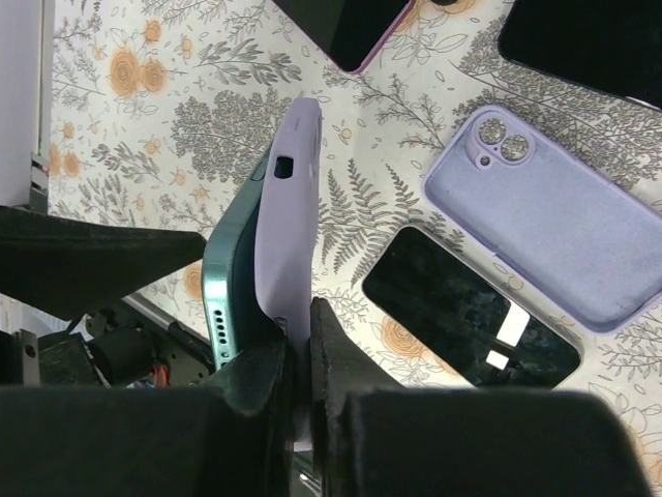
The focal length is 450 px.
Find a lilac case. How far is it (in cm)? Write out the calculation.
Pixel: (599, 253)
Endpoints: (450, 143), (660, 299)
Span in the image = sqrt((660 - 450)**2 + (299 - 143)**2) = 262 px
True span ~ 15.2 cm
Distance = focal length * true span / span in the image = 450 * 15.2 / 262 = 26.1 cm
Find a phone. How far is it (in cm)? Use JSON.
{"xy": [504, 351], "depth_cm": 30.5}
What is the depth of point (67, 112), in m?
0.499
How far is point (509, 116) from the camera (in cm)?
27.2
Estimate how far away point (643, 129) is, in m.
0.247
